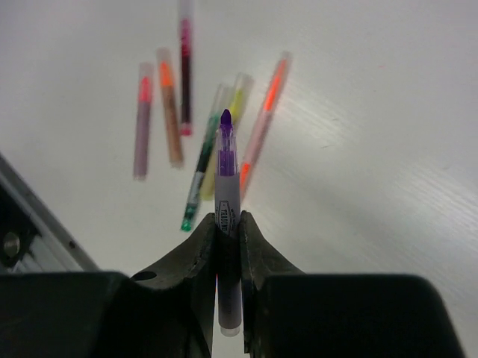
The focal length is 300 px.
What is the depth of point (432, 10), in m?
0.21
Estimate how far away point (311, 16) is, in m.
0.24
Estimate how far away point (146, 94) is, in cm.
29.7
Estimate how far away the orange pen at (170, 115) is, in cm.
30.5
